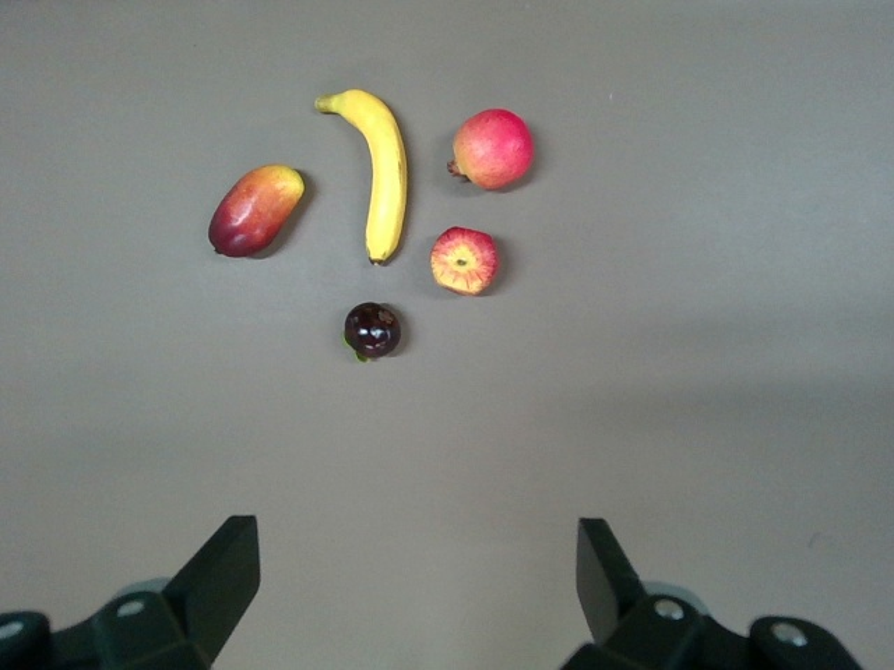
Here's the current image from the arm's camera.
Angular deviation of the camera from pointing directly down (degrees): 9°
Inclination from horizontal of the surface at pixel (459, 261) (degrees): 5°
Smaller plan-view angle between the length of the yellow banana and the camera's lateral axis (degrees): 70°
